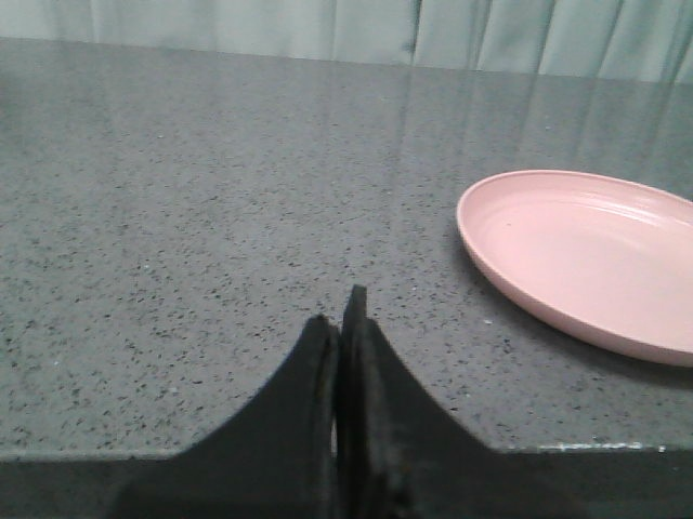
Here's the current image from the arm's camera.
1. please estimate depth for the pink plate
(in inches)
It's about 13.5 in away.
